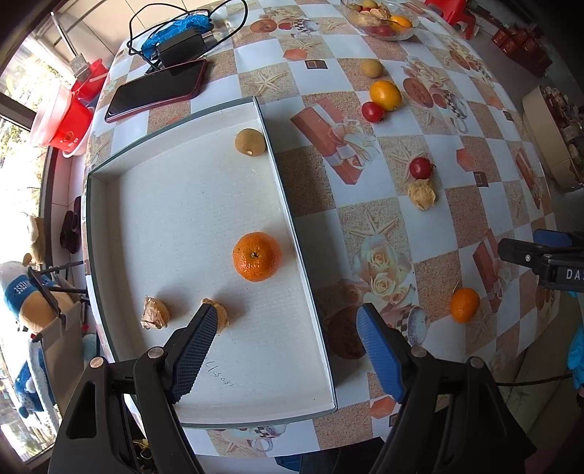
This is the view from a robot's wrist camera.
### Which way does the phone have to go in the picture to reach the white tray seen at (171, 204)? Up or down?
down

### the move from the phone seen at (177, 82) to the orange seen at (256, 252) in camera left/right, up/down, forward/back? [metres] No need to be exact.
right: 0.11 m / down: 0.21 m / back: 0.04 m

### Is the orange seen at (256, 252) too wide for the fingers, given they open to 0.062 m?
no

